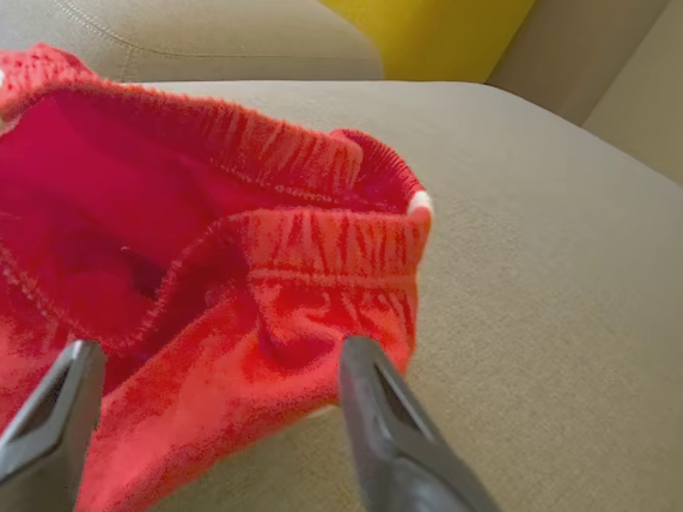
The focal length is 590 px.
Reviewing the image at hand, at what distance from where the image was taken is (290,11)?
0.716 m

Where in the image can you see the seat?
(526, 428)

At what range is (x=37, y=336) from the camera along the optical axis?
0.153 m

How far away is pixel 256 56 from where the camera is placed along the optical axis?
0.653 metres

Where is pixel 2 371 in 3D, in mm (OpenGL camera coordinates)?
(-93, -32, -148)

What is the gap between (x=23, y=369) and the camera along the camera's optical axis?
0.149 meters

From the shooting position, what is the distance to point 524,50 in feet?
3.640

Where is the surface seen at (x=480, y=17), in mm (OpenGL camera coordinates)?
(203, 358, -945)

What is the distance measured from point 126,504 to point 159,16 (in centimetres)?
54.3

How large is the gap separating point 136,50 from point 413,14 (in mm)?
488

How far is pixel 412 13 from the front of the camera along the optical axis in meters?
0.896

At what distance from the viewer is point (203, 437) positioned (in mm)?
131

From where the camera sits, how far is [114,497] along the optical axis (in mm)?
131
